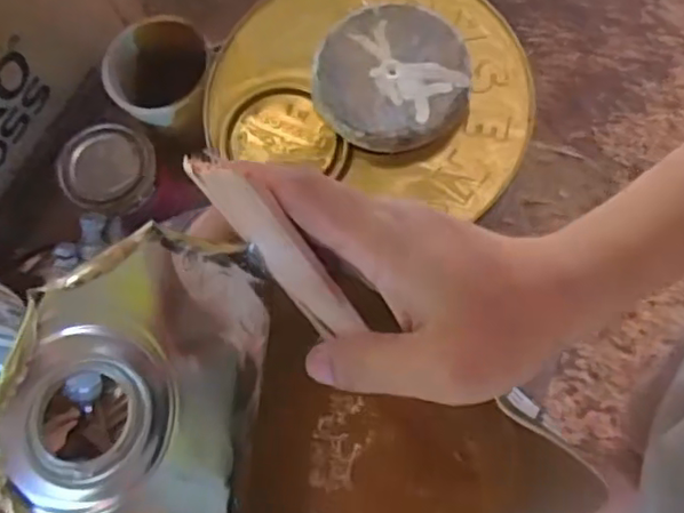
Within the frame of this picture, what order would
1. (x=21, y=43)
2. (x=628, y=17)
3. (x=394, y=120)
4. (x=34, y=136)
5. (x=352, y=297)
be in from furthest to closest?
(x=628, y=17), (x=34, y=136), (x=21, y=43), (x=394, y=120), (x=352, y=297)

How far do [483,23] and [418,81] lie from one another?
0.176 feet

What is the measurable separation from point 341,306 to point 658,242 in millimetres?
134

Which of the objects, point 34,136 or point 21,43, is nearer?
point 21,43

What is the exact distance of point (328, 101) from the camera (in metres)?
0.346

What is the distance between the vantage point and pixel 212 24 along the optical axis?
1472mm

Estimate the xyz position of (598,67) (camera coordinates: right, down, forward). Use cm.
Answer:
(51.6, -37.9, 141.6)

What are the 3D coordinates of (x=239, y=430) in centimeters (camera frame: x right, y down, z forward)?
(-4.6, 7.7, 31.1)

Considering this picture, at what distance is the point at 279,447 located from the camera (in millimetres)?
579

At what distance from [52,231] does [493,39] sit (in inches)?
14.71

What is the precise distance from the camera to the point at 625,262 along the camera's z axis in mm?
278

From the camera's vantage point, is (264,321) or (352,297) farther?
(264,321)

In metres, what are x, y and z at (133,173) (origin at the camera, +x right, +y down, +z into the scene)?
(-0.148, -0.059, 0.499)

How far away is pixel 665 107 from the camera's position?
1.383 m

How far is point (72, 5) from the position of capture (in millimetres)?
490

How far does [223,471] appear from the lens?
29.5cm

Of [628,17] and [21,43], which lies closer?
[21,43]

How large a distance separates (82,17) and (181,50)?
7.1 centimetres

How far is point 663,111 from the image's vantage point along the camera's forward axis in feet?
4.530

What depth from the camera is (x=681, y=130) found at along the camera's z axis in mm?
1359

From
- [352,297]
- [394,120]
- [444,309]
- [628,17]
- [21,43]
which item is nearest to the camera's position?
[444,309]

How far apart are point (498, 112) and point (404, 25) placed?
0.065m

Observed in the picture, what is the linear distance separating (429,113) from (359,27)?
0.195 feet
